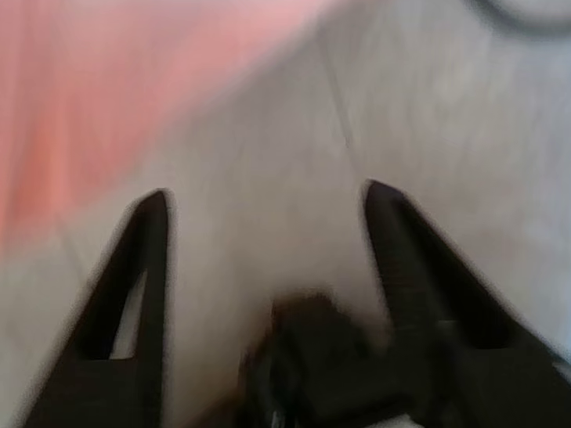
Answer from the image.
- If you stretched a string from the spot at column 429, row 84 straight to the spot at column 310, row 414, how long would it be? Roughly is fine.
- about 14 inches
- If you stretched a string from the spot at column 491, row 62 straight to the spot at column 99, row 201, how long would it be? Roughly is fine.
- about 17 inches
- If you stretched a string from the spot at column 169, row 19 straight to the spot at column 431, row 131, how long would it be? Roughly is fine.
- about 11 inches
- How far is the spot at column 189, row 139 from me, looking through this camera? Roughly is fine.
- about 20 inches
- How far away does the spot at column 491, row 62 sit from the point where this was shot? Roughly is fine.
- about 22 inches
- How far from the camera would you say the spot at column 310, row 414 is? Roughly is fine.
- about 14 inches
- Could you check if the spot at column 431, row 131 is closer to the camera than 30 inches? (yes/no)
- yes
